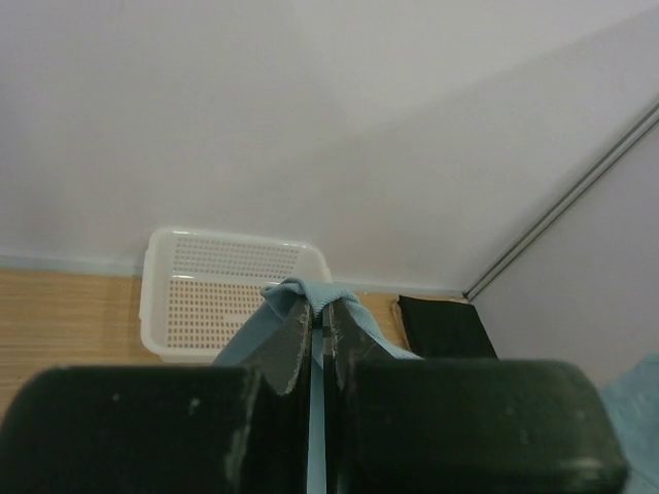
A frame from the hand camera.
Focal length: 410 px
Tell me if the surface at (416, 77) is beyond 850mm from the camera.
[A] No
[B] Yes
[A]
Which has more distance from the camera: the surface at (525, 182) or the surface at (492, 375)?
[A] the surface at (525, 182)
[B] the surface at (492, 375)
[A]
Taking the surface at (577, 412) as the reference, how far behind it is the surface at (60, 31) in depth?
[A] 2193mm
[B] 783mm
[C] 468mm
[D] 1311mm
[C]
